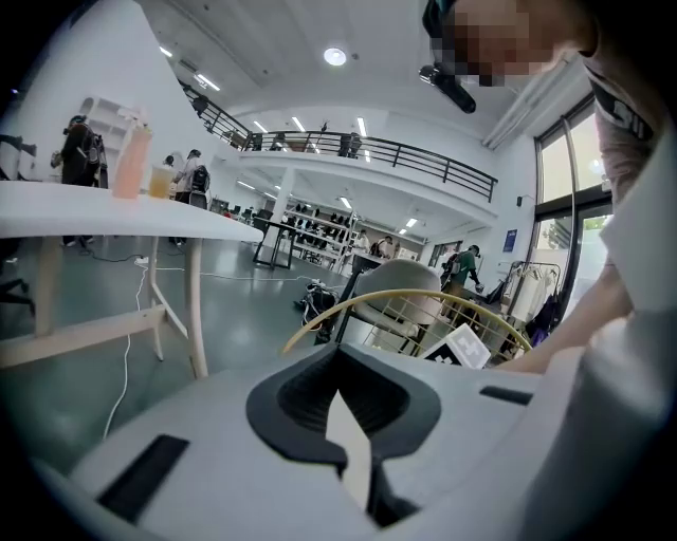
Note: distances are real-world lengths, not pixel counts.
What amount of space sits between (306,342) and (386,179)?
378.3 centimetres

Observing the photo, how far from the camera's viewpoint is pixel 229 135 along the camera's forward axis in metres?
3.656

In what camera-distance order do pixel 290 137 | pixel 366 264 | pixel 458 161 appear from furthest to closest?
pixel 290 137 > pixel 458 161 > pixel 366 264

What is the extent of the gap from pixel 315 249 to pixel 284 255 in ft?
3.045

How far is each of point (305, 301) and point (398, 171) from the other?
11.645ft

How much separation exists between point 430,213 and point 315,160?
372.1 centimetres

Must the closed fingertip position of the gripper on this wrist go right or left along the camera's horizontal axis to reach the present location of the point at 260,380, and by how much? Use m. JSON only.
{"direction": "left", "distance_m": 0.043}

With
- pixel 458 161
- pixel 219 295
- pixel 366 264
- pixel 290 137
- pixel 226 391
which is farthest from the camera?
pixel 290 137

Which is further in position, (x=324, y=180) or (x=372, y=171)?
(x=324, y=180)

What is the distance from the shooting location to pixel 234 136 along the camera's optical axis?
150.36 inches

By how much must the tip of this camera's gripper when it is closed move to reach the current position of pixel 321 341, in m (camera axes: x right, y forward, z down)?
(-0.109, 0.798, 0.410)

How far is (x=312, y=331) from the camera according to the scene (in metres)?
1.269

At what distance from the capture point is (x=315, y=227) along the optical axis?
15.077 ft

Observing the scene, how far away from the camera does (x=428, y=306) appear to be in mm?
693

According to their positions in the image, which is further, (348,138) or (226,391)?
(348,138)

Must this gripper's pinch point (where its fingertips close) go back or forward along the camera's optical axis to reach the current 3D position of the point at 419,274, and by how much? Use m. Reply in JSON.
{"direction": "forward", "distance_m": 0.518}

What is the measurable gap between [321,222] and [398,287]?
155.08 inches

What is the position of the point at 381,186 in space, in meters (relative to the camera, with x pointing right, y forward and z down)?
(1.144, 3.836, -2.087)

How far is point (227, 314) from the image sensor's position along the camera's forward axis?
3.512 feet

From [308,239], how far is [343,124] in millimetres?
3863

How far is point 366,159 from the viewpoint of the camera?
373.3 centimetres

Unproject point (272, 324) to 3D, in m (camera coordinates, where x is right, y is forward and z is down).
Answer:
(-0.522, 1.175, 0.474)

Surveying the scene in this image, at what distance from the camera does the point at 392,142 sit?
3.407 m

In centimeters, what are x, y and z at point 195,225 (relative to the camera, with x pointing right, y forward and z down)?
(-16.1, 14.1, -4.6)

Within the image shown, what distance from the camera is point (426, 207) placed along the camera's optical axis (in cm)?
413.4

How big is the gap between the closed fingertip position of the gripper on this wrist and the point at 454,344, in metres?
0.167

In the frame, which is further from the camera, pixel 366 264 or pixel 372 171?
pixel 372 171
